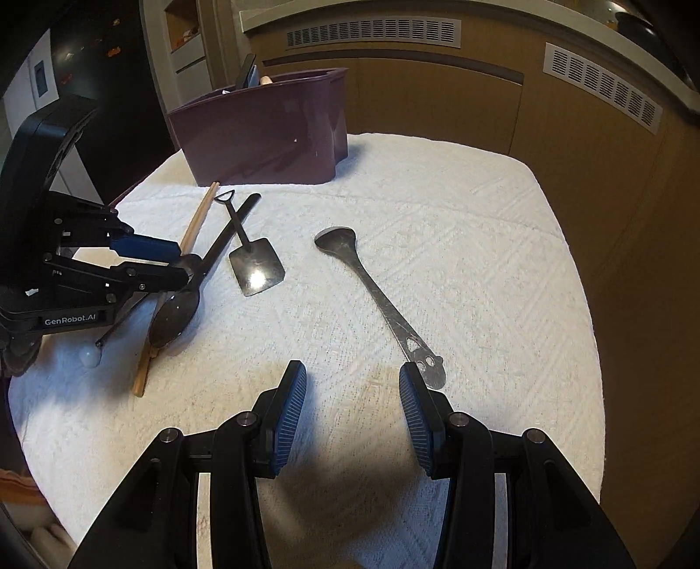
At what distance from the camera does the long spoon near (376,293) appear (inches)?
6.2 in
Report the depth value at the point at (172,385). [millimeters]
127 mm
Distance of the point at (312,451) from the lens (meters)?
0.108 m
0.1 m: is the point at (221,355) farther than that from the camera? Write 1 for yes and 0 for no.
1
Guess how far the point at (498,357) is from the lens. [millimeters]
129 mm
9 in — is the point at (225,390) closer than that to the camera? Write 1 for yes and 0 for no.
1
